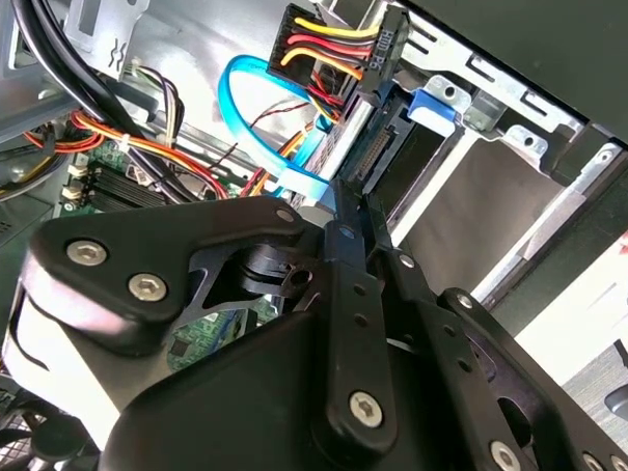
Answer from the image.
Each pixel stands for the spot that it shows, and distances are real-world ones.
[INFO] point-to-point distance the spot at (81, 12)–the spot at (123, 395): 233 millimeters
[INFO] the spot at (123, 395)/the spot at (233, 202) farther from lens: the spot at (233, 202)
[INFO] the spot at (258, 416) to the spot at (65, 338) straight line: 35 millimeters
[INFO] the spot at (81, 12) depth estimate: 220 millimeters
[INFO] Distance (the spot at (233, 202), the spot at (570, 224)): 123 millimeters
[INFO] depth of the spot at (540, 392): 90 millimeters
